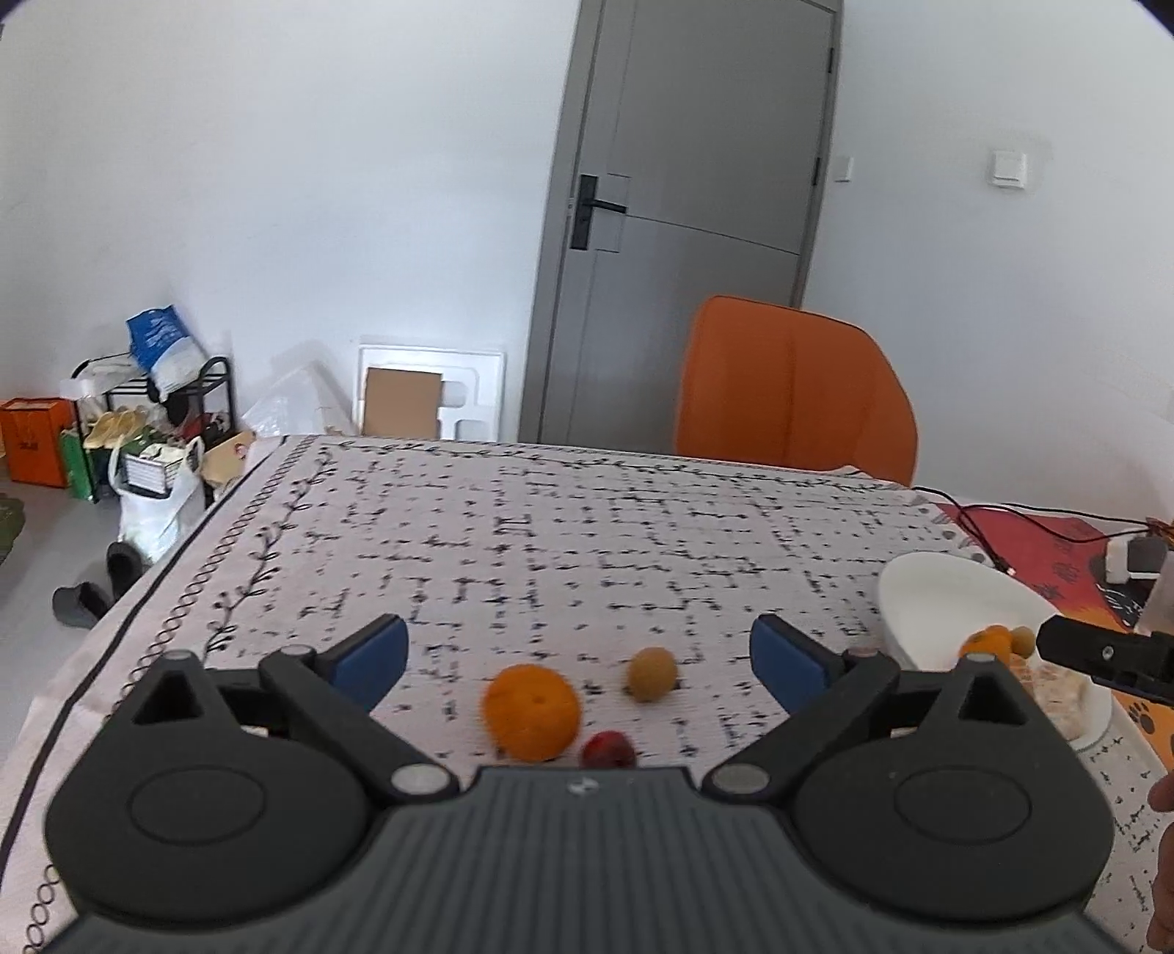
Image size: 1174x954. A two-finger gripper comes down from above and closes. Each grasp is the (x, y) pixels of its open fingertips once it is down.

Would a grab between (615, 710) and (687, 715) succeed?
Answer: No

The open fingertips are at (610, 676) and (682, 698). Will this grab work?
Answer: Yes

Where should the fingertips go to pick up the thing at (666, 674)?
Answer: [[604, 669], [690, 696]]

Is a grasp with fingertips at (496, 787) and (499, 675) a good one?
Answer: Yes

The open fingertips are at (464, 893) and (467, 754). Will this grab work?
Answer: No

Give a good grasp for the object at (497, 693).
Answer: [[456, 710], [605, 741]]

